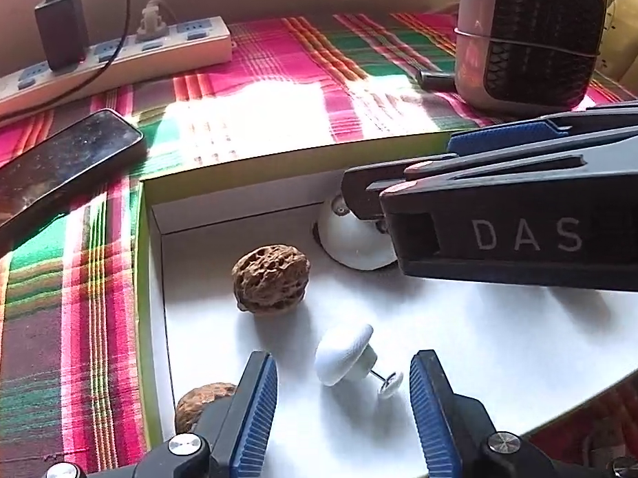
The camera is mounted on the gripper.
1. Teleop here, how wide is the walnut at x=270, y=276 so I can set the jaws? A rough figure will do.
28mm
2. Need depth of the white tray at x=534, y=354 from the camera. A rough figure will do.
163mm
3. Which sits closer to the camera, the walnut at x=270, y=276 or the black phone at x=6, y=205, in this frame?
The walnut
